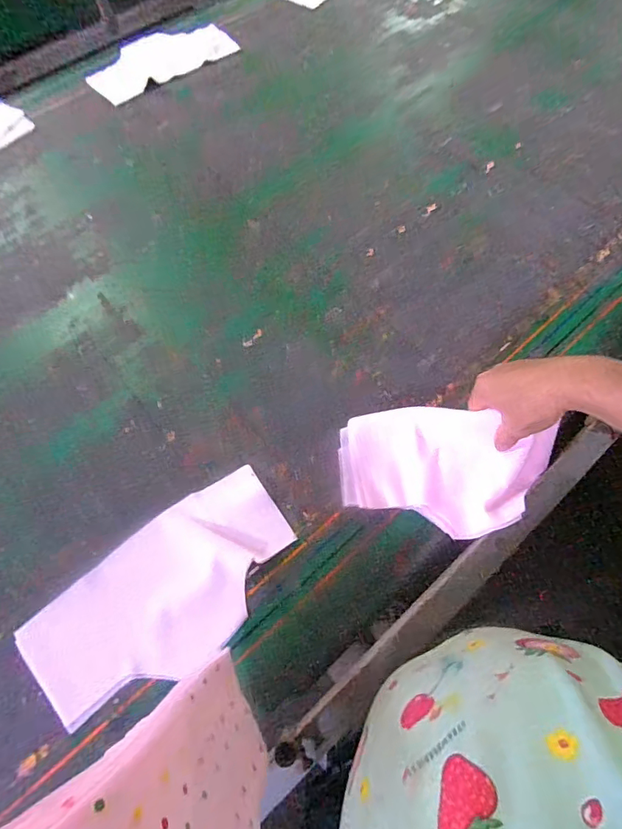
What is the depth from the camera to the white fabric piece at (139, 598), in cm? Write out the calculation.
Opposite edges: (46, 698), (282, 514)
True size parallel to the image plane ≈ 34.0 cm
Apparent size = sqrt((282 - 46)^2 + (698 - 514)^2) = 299 px
Focal length ≈ 450 px
Depth = focal length * true size / apparent size = 450 * 34.0 / 299 = 51.2 cm
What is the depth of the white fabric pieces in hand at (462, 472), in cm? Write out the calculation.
Opposite edges: (339, 433), (543, 474)
True size parallel to the image plane ≈ 25.4 cm
Apparent size = sqrt((543 - 339)^2 + (474 - 433)^2) = 208 px
Depth = focal length * true size / apparent size = 450 * 25.4 / 208 = 55.0 cm
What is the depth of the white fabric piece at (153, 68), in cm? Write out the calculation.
Opposite edges: (92, 89), (222, 29)
True size parallel to the image plane ≈ 31.0 cm
Apparent size = sqrt((222 - 92)^2 + (89 - 29)^2) = 143 px
Depth = focal length * true size / apparent size = 450 * 31.0 / 143 = 97.6 cm
